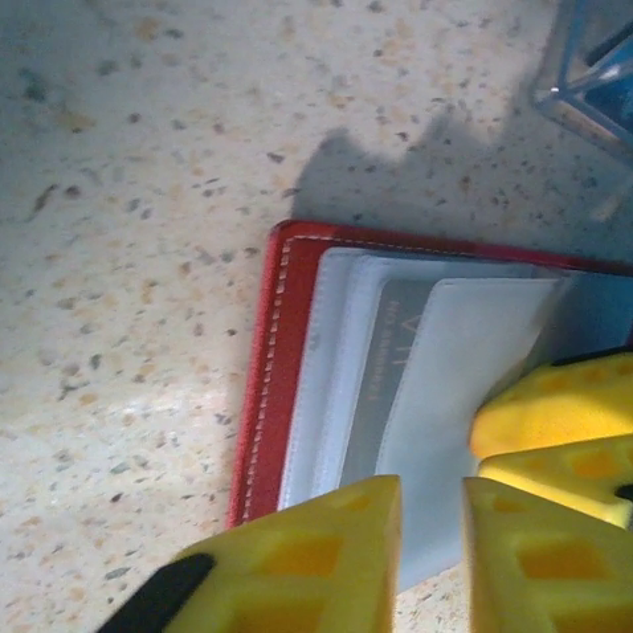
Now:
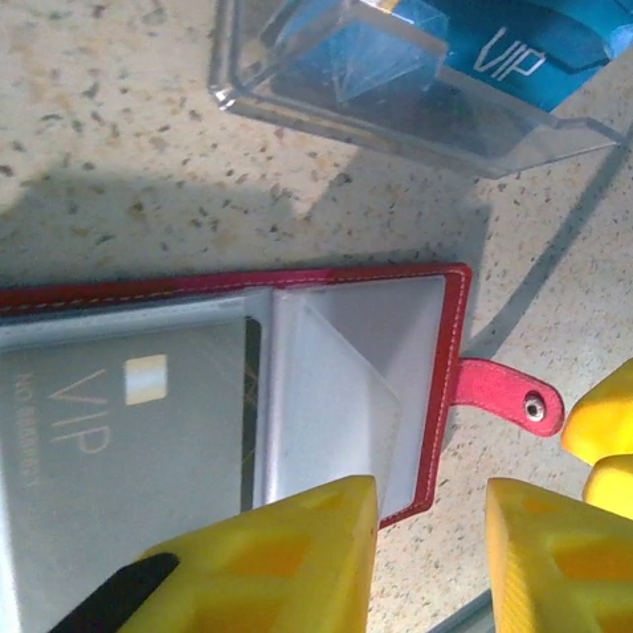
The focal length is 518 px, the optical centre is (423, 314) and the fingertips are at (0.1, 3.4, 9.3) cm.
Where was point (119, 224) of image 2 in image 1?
[452, 192]
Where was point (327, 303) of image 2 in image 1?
[568, 287]
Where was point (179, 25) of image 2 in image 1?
[524, 40]
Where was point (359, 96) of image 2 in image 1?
out of view
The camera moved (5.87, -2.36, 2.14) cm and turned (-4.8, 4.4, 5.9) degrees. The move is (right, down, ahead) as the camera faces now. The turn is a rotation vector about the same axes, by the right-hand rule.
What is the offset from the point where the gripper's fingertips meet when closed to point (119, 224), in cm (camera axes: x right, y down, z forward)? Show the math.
Same point in image 1: (452, 192)
Lens distortion: small
Without the rotation = (452, 192) rotated by (4.8, -4.4, -5.9) degrees = (397, 145)
Parallax in x = 397 - 119 = 278 px
Pixels from centre = 397 - 423 = -26 px
Depth = (focal length * move right - pixels from centre * move ahead) / parallax = (518 * 5.87 - (-26) * 2.14) / 278 = (3040.66 - (-55.64)) / 278 = 3096.3 / 278 = 11.1 cm
Right of the camera = (x - centre x) * depth / focal length = (119 - 423) * 11.1 / 518 = -6.5 cm
Down from the camera = (y - centre y) * depth / focal length = (224 - 314) * 11.1 / 518 = -1.9 cm
Offset = (right, down, depth) - fingertips = (-6.5, -1.9, 11.1) - (0.1, 3.4, 9.3) = (-6.6, -5.3, 1.8) cm
Between the fingers? no
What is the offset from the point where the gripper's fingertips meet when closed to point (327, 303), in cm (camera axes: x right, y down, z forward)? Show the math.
Same point in image 1: (568, 287)
Lens distortion: small
Without the rotation = (568, 287) rotated by (4.8, -4.4, -5.9) degrees = (521, 231)
Parallax in x = 521 - 327 = 194 px
Pixels from centre = 521 - 423 = 98 px
Depth = (focal length * move right - pixels from centre * move ahead) / parallax = (518 * 5.87 - 98 * 2.14) / 194 = (3040.66 - 209.72) / 194 = 2830.94 / 194 = 14.6 cm
Right of the camera = (x - centre x) * depth / focal length = (327 - 423) * 14.6 / 518 = -2.7 cm
Down from the camera = (y - centre y) * depth / focal length = (303 - 314) * 14.6 / 518 = -0.3 cm
Offset = (right, down, depth) - fingertips = (-2.7, -0.3, 14.6) - (0.1, 3.4, 9.3) = (-2.8, -3.7, 5.3) cm
Between the fingers? no
